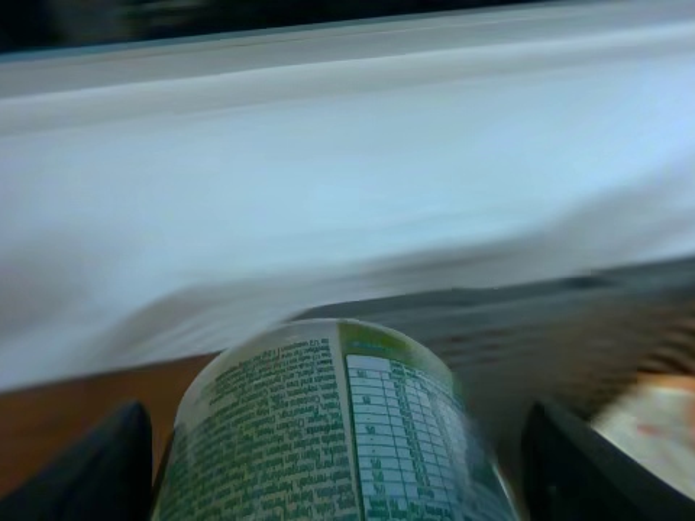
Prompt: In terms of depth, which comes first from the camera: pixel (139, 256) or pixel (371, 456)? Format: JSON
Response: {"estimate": "pixel (371, 456)"}

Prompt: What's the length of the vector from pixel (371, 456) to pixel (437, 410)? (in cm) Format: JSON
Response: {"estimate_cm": 1.8}

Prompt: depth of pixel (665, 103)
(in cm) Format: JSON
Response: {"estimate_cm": 43.1}

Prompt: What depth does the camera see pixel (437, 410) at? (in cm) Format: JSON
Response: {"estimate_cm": 7.9}

